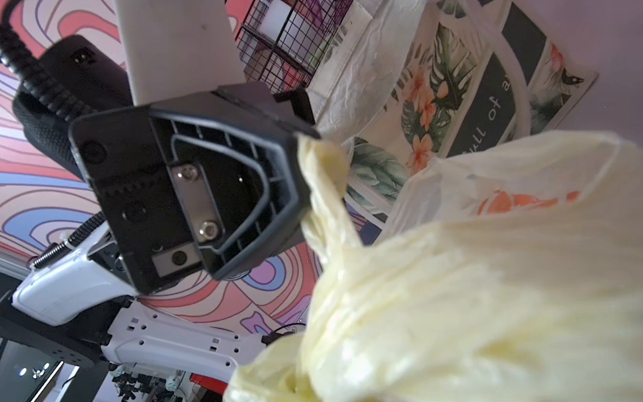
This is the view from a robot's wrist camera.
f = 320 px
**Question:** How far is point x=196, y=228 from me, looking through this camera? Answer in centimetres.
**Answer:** 12.7 cm

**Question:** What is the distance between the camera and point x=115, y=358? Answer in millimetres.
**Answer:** 390 mm

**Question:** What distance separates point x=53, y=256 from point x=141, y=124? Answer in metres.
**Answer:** 0.308 m

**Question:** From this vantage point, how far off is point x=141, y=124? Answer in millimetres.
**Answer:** 125 mm

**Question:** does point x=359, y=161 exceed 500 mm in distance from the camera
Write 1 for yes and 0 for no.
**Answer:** 0

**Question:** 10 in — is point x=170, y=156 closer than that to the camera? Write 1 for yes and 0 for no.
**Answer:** 1

